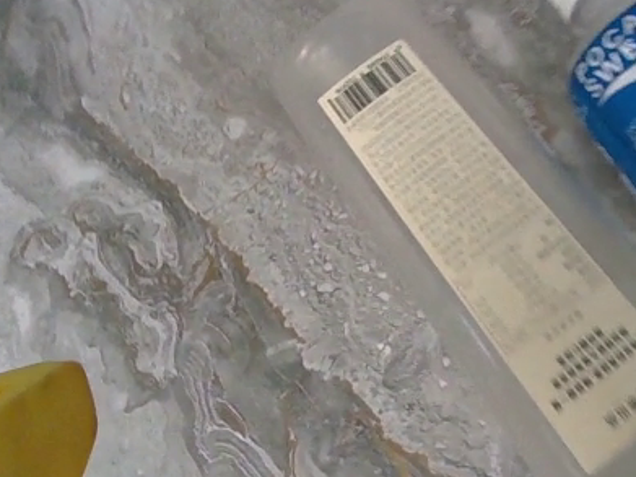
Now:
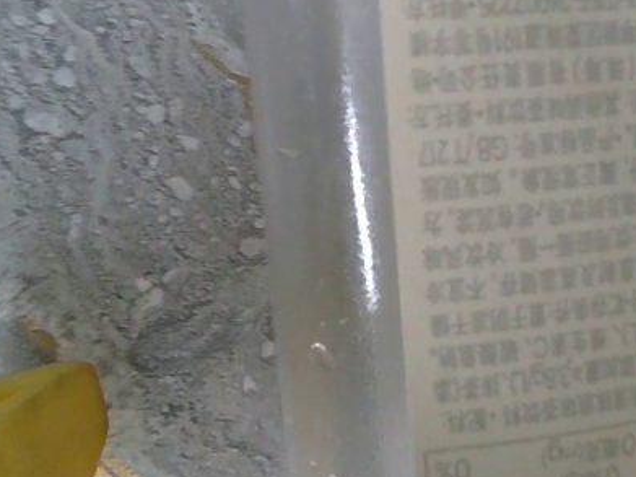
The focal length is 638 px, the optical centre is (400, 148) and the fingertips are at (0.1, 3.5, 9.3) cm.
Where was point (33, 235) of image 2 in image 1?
[331, 336]
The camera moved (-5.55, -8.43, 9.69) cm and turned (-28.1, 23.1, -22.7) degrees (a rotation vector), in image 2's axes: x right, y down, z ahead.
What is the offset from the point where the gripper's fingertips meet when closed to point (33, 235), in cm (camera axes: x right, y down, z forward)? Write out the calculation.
Match in image 1: (331, 336)
Lens distortion: small
Corrected for the turn = (331, 336) rotated by (28.1, -23.1, 22.7) degrees = (32, -82)
Parallax in y = -82 − 235 = -317 px
Pixels from centre = -82 − 148 = -230 px
Depth = (focal length × move down − pixels from centre × move ahead) / parallax = (638 × (-8.43) − (-230) × 9.69) / (-317) = (-5378.34 − (-2228.7)) / (-317) = -3149.64 / (-317) = 9.9 cm
Right of the camera = (x − centre x) × depth / focal length = (33 − 400) × 9.9 / 638 = -5.7 cm
Down from the camera = (y − centre y) × depth / focal length = (235 − 148) × 9.9 / 638 = 1.4 cm
Offset = (right, down, depth) − fingertips = (-5.7, 1.4, 9.9) − (0.1, 3.5, 9.3) = (-5.8, -2.1, 0.6) cm
Is that point where the fingertips would close? no
